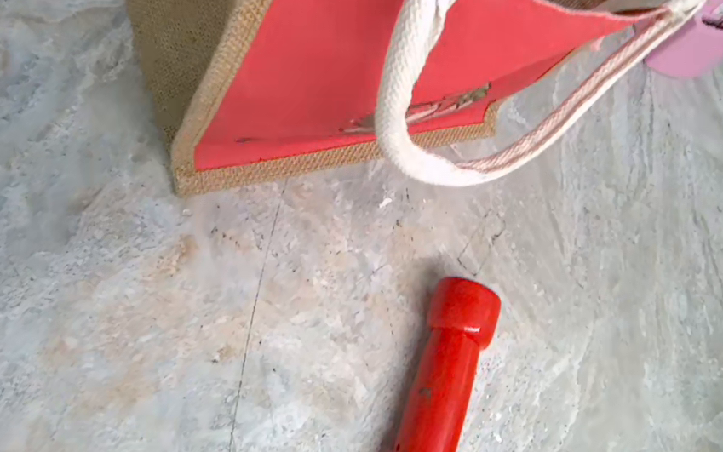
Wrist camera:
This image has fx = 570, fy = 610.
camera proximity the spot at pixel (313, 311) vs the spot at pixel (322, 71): the spot at pixel (322, 71)
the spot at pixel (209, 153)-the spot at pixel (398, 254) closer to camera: the spot at pixel (209, 153)
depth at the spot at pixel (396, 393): 15.0 inches
